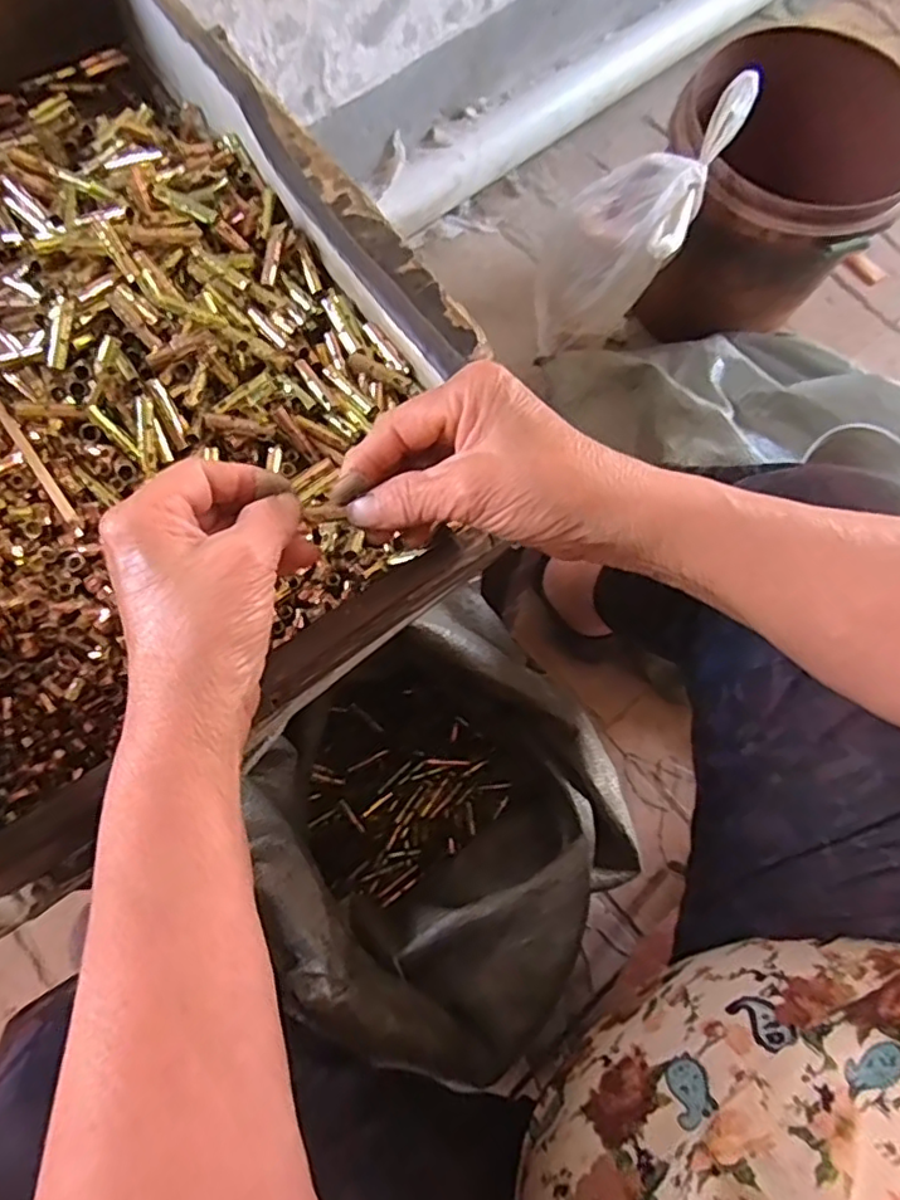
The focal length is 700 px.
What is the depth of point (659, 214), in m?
0.706
